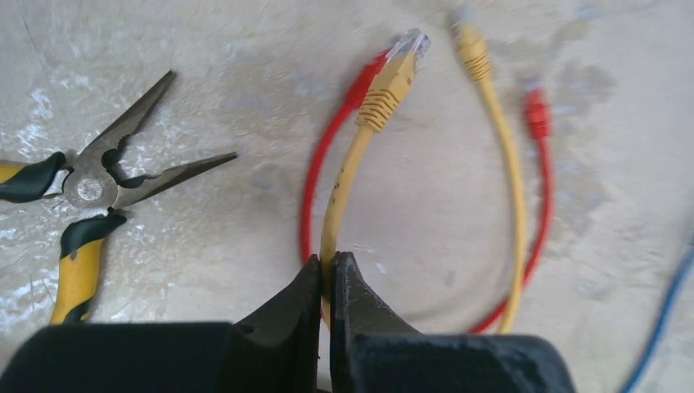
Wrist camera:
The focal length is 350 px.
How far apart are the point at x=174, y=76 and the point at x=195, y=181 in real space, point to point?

Close to 4.8cm.

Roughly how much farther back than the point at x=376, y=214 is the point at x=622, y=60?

5.6cm.

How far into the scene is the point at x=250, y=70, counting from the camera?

About 16.9cm.

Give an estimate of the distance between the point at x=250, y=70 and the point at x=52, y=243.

I get 11.6cm.

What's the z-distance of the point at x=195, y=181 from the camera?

About 16.8cm from the camera.

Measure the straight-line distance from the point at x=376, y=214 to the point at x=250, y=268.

The distance is about 7.7cm.

